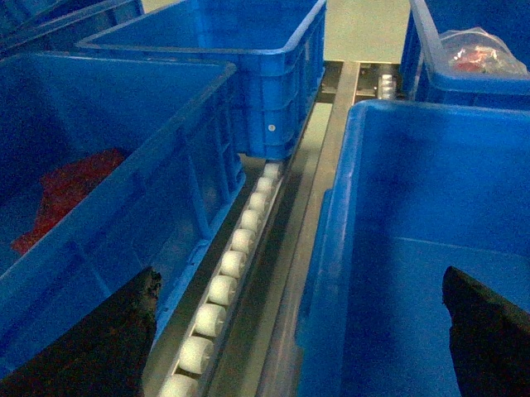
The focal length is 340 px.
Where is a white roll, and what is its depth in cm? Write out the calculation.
Position in the image: (197, 349)
Edges: (181, 348), (207, 360)
Size in the image = sqrt((207 - 181)**2 + (360 - 348)**2) = 29 px
True size ~ 2.8 cm
Distance = focal length * true size / size in the image = 340 * 2.8 / 29 = 32.8 cm
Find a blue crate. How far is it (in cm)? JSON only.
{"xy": [429, 194], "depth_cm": 34.0}
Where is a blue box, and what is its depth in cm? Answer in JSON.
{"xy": [230, 36], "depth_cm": 84.4}
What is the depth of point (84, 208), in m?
0.214
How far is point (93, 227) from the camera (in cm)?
21.7
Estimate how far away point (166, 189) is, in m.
0.305
